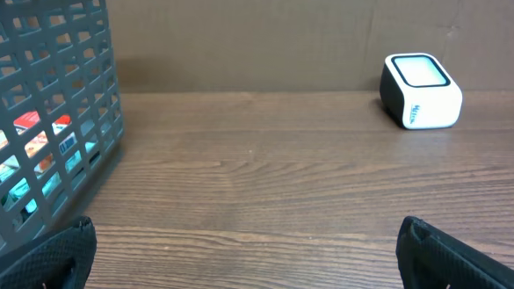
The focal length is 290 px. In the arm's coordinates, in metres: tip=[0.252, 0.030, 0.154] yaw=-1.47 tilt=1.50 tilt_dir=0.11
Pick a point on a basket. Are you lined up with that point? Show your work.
Basket: at (10, 48)
Spot straight below the gripper: below the image
Error right in the image ~ -0.177 m
Error up in the image ~ 0.155 m
Image right, in the arm's axes = (cos(yaw), sin(yaw)) = (cos(-1.47), sin(-1.47)) = (0.101, -0.995)
Image up, in the arm's axes = (-sin(yaw), cos(yaw)) = (0.995, 0.101)
Move = error right * image right + error up * image up = -0.177 * (0.101, -0.995) + 0.155 * (0.995, 0.101) = (0.136, 0.192) m
New position = tip + move = (0.252, 0.030) + (0.136, 0.192) = (0.388, 0.222) m
Distance to move = sqrt(0.136**2 + 0.192**2) = 0.235 m
Lined up (within 0.02 m)? 0.235 >= 0.02, so no
